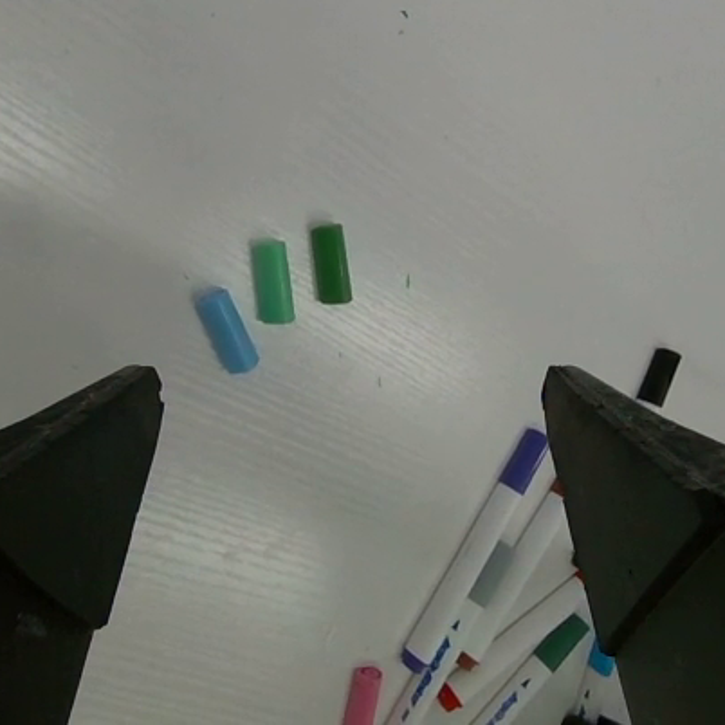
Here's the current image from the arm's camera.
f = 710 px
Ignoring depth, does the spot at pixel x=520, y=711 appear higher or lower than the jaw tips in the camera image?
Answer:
lower
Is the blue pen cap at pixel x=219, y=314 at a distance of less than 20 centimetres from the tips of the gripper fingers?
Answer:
yes
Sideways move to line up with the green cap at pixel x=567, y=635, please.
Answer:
right by 10.2 centimetres
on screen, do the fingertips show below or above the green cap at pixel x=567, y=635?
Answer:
above
